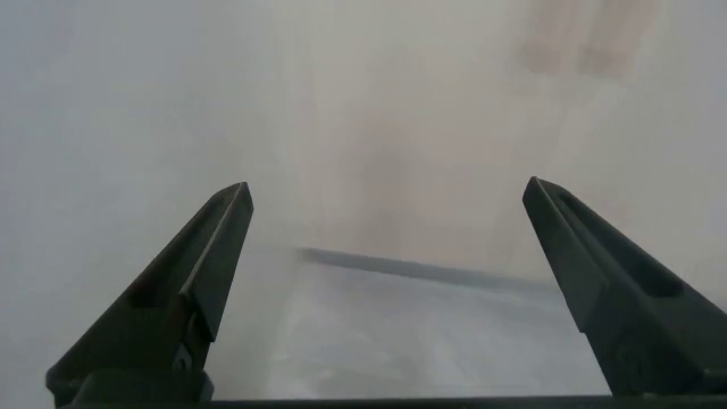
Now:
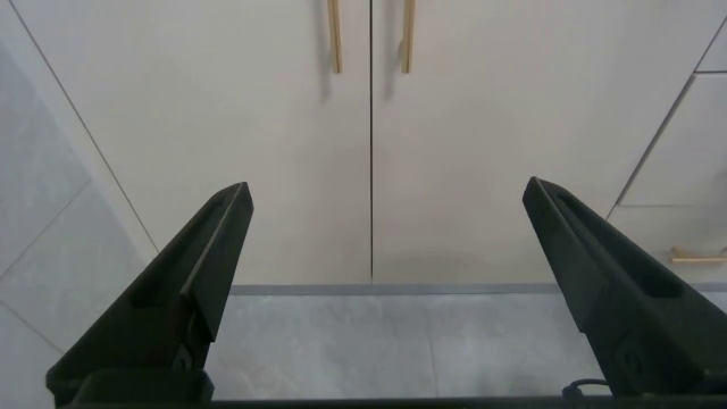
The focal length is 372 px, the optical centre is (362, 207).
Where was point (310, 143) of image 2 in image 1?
[489, 137]
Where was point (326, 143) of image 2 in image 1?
[503, 138]
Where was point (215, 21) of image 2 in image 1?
[451, 27]
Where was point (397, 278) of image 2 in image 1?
[520, 273]
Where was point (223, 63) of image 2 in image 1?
[443, 61]
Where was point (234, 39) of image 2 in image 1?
[461, 43]
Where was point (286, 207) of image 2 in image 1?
[445, 191]
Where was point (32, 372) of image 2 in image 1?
[243, 291]
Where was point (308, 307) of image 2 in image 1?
[425, 289]
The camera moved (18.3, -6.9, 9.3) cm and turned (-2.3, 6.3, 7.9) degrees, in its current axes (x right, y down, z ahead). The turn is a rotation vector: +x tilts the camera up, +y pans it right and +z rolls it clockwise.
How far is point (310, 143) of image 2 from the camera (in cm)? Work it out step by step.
In image 1: (489, 137)
Lens distortion: small
Without the rotation = (489, 137) rotated by (2.3, -6.3, -7.9) degrees = (434, 110)
Shift in x = 434 - 310 = 124 px
Pixels from centre = 434 - 362 = 72 px
Depth = (focal length · move right - pixels from centre · move ahead) / shift = (372 · 18.3 - 72 · 9.3) / 124 = (6807.6 - 669.6) / 124 = 6138 / 124 = 49.5 cm
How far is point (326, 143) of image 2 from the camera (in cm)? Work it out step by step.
In image 1: (503, 138)
Lens distortion: small
Without the rotation = (503, 138) rotated by (2.3, -6.3, -7.9) degrees = (448, 109)
Shift in x = 448 - 326 = 122 px
Pixels from centre = 448 - 362 = 86 px
Depth = (focal length · move right - pixels from centre · move ahead) / shift = (372 · 18.3 - 86 · 9.3) / 122 = (6807.6 - 799.8) / 122 = 6007.8 / 122 = 49.2 cm
